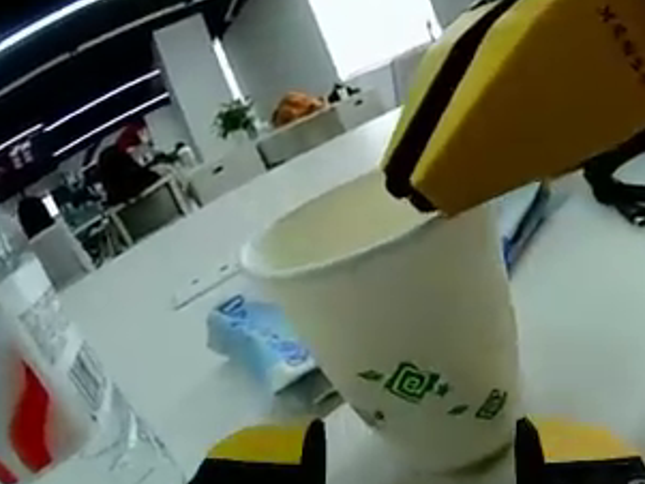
distance camera to pixel 622,461 - 7.2 centimetres
farther item, pixel 418,142 vs pixel 339,422 - pixel 339,422
lens-to-pixel 373,189 distance - 14.4 centimetres
measured depth of pixel 556,129 - 6.3 centimetres
measured distance pixel 556,129 to pixel 502,129 - 0.9 centimetres
farther item, pixel 202,195 vs pixel 502,129 - pixel 202,195
point-to-point distance pixel 373,189–pixel 622,461 - 10.7 centimetres
